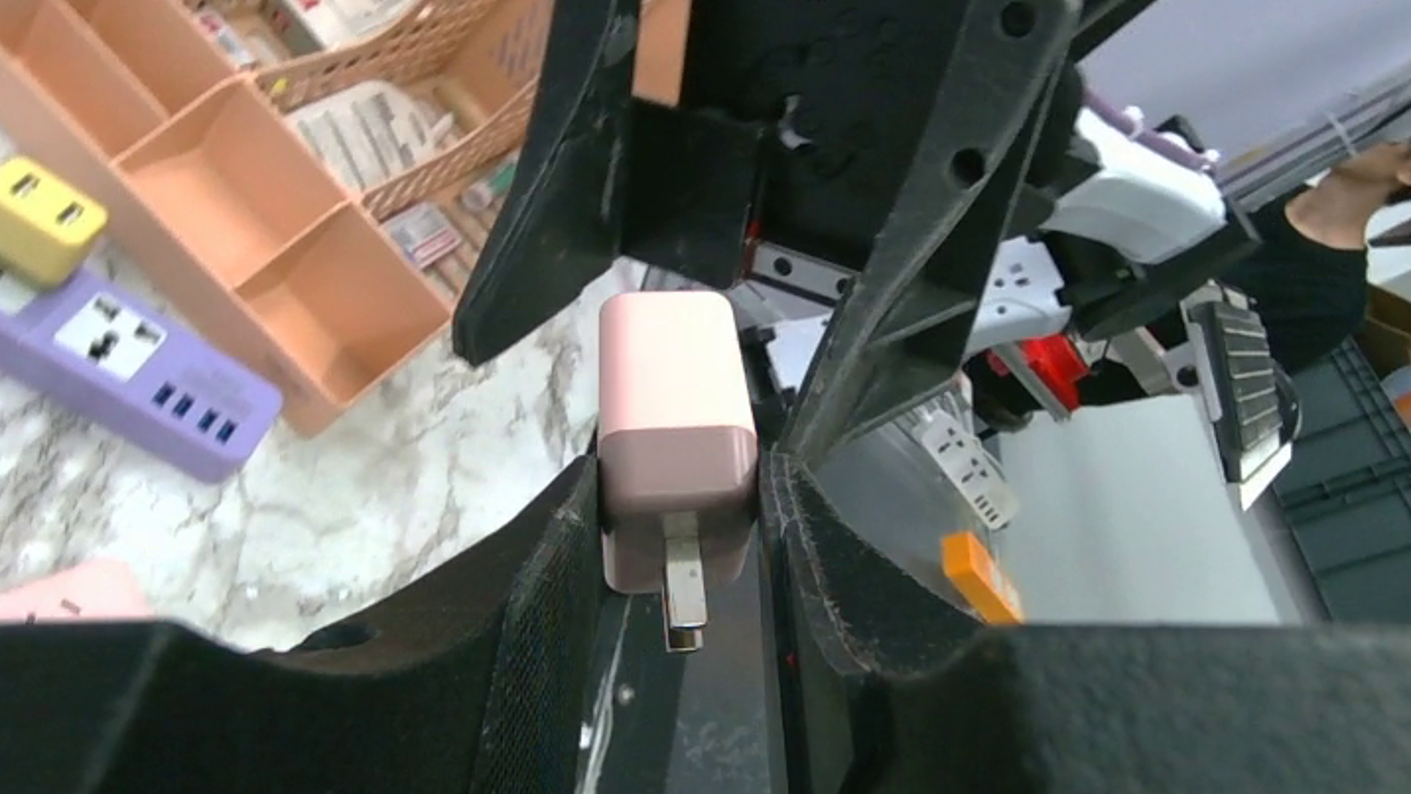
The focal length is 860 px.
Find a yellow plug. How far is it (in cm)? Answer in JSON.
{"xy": [34, 223], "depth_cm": 34.4}
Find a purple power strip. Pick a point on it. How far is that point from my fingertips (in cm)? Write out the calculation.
Where the fingertips would meet: pixel (681, 473), depth ≈ 14.9 cm
Purple power strip: pixel (133, 371), depth ≈ 38.9 cm
Forward = object depth - fingertip depth = 38.9 - 14.9 = 24.0 cm
Right of the fingertips ≈ -26.4 cm
Down from the fingertips ≈ -1.7 cm
Distance = sqrt(forward^2 + right^2 + down^2) = sqrt(24.0^2 + (-26.4)^2 + (-1.7)^2) = 35.7 cm
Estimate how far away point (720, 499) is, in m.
0.14
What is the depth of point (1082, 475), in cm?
282.3
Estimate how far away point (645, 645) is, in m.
0.58
